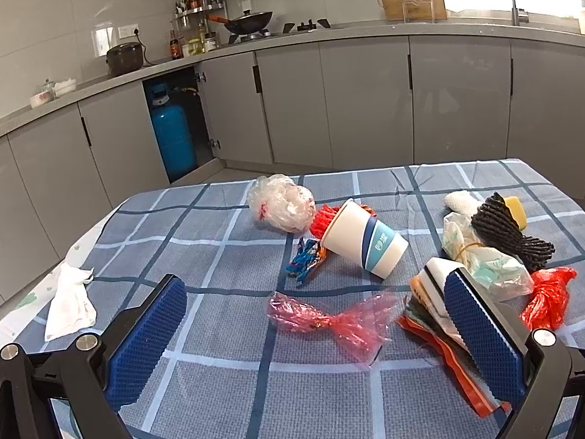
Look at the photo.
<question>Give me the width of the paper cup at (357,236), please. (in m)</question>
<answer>0.056m</answer>
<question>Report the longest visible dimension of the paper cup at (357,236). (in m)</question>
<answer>0.087m</answer>
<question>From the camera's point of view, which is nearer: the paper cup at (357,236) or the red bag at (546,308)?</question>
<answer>the red bag</answer>
